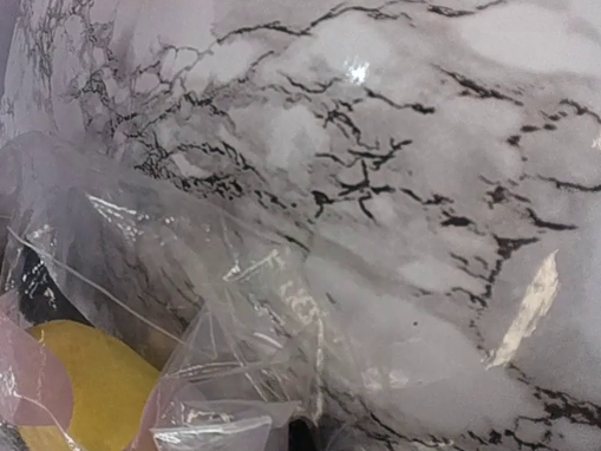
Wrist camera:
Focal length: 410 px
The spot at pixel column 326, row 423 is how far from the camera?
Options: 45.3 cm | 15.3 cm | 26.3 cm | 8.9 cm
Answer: 8.9 cm
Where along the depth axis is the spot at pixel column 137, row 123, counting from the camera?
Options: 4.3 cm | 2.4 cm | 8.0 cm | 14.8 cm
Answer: 14.8 cm
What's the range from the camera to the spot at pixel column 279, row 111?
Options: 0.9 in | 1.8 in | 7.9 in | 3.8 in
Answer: 3.8 in
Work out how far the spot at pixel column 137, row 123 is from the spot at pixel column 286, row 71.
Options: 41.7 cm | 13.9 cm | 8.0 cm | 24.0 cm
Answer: 8.0 cm
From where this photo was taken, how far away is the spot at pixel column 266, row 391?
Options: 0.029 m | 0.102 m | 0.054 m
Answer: 0.102 m
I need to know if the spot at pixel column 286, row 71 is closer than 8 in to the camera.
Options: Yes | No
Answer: Yes
